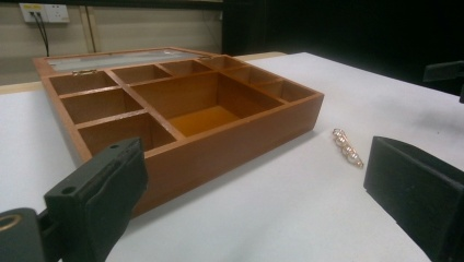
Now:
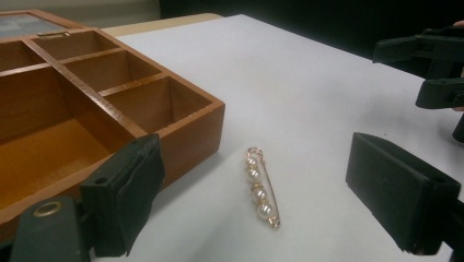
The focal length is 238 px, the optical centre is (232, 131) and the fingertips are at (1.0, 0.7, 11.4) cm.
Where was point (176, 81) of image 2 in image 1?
[289, 82]
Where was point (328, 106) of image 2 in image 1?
[388, 113]
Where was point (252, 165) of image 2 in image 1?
[339, 136]
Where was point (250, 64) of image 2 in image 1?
[321, 85]
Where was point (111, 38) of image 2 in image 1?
[238, 60]
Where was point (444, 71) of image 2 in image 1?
out of view
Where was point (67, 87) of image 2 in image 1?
[226, 83]
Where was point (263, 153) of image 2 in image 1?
[344, 132]
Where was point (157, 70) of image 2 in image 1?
[275, 77]
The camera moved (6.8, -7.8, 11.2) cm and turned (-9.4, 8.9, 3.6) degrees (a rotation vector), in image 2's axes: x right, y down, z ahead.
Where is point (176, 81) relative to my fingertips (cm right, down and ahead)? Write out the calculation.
Match in image 1: (289, 82)
Lens distortion: small
Without the rotation = (289, 82) rotated by (9.4, -8.9, -3.6) degrees = (248, 39)
Parallax in x = 248 − 176 = 72 px
Pixels from centre = 248 − 232 = 16 px
Depth = (focal length × move right − pixels from centre × move ahead) ÷ parallax = (238 × 6.8 − 16 × 11.2) ÷ 72 = (1618.4 − 179.2) ÷ 72 = 1439.2 ÷ 72 = 20.0 cm
Right of the camera = (x − centre x) × depth ÷ focal length = (176 − 232) × 20.0 ÷ 238 = -4.7 cm
Down from the camera = (y − centre y) × depth ÷ focal length = (81 − 131) × 20.0 ÷ 238 = -4.2 cm
From the fingertips = (right, down, depth) − fingertips = (-4.7, -4.2, 20.0) − (1.0, 0.7, 11.4) = (-5.7, -4.9, 8.6) cm
Would closing now pinch that exact spot? no
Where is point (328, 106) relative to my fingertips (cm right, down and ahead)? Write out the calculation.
Match in image 1: (388, 113)
Lens distortion: small
Without the rotation = (388, 113) rotated by (9.4, -8.9, -3.6) degrees = (341, 68)
Parallax in y = 68 − 106 = -38 px
Pixels from centre = 68 − 131 = -63 px
Depth = (focal length × move down − pixels from centre × move ahead) ÷ parallax = (238 × (-7.8) − (-63) × 11.2) ÷ (-38) = (-1856.4 − (-705.6)) ÷ (-38) = -1150.8 ÷ (-38) = 30.3 cm
Right of the camera = (x − centre x) × depth ÷ focal length = (328 − 232) × 30.3 ÷ 238 = 12.2 cm
Down from the camera = (y − centre y) × depth ÷ focal length = (106 − 131) × 30.3 ÷ 238 = -3.2 cm
From the fingertips = (right, down, depth) − fingertips = (12.2, -3.2, 30.3) − (1.0, 0.7, 11.4) = (11.2, -3.9, 18.9) cm
Would closing now pinch that exact spot? no
